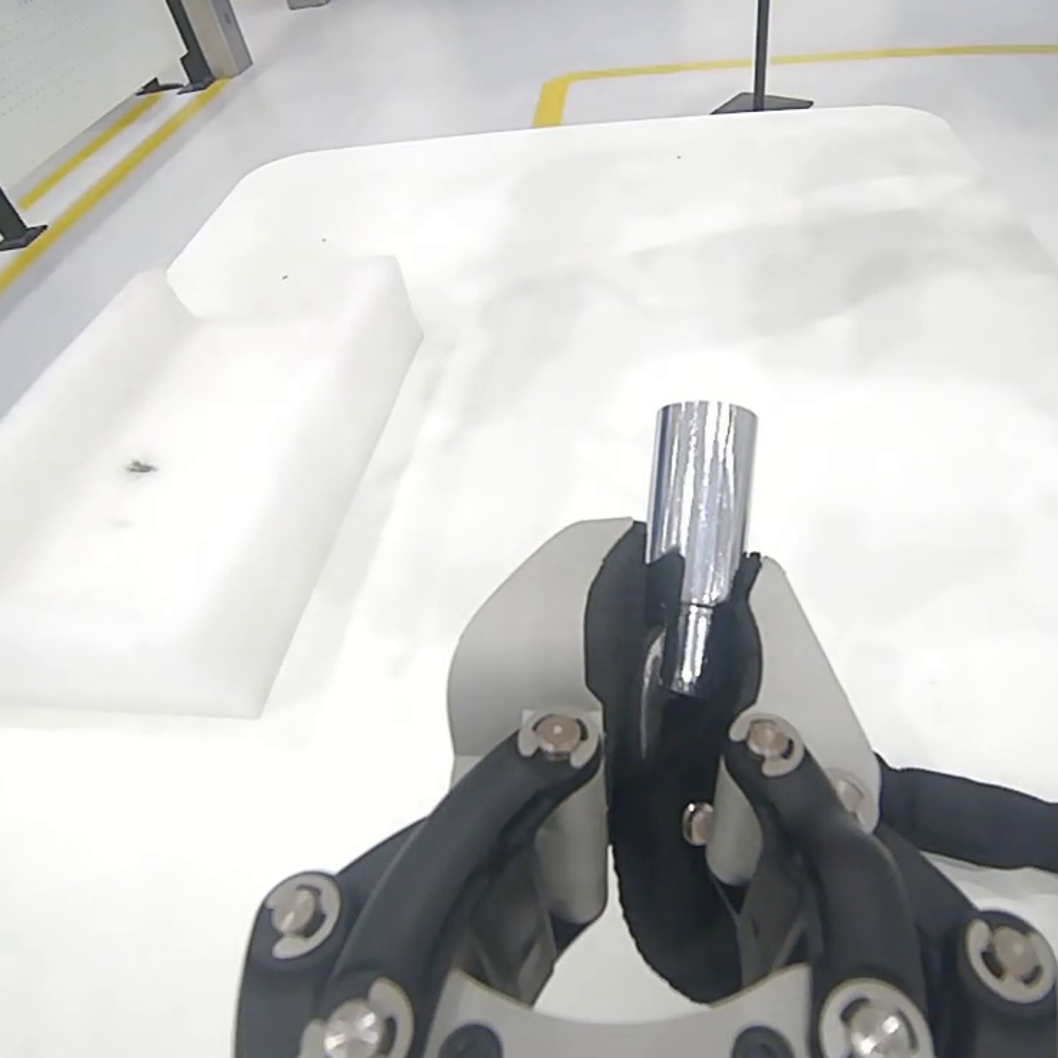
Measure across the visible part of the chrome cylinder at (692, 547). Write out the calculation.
Actual size ≈ 1.7 cm
Opposite edges: (648, 543), (744, 552)
Apparent size = √((744 − 648)² + (552 − 543)²) = 96 px
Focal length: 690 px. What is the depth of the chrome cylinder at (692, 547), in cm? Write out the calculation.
Depth = focal length × actual size / apparent size = 690 × 1.7 / 96 = 12.2 cm
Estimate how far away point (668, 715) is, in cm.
11.0
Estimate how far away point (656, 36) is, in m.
2.843
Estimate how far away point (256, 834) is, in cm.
22.6
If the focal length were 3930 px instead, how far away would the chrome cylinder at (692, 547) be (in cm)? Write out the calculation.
Depth = focal length × actual size / apparent size = 3930 × 1.7 / 96 = 69.6 cm
